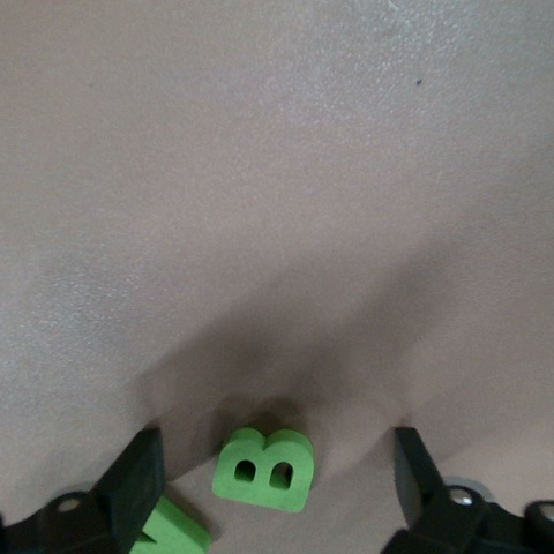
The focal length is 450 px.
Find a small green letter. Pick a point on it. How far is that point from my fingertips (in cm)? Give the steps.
Where the fingertips would meet: at (278, 441), depth: about 16.4 cm
Small green letter: at (262, 472), depth: about 14.1 cm
Forward = object depth - fingertip depth = 14.1 - 16.4 = -2.3 cm
Right of the fingertips: about -0.3 cm
Down from the fingertips: about 0.2 cm
Total distance = sqrt(forward^2 + right^2 + down^2) = sqrt((-2.3)^2 + (-0.3)^2 + 0.2^2) = 2.3 cm
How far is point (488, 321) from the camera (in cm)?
14.2
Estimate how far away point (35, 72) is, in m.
0.128
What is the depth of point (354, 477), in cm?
15.2
